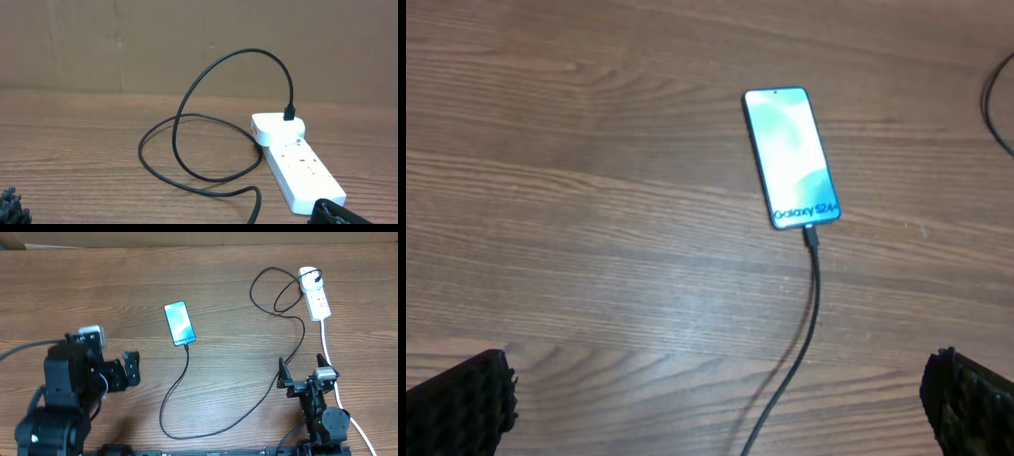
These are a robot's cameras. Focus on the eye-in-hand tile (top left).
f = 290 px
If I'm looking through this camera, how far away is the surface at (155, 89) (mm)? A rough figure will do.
The distance between the lens and the surface at (155, 89) is 625 millimetres.

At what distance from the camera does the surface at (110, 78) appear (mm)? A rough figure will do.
The surface at (110, 78) sits 616 millimetres from the camera.

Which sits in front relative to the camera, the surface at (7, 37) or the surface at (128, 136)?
Measured from the camera, the closer of the surface at (7, 37) and the surface at (128, 136) is the surface at (128, 136).

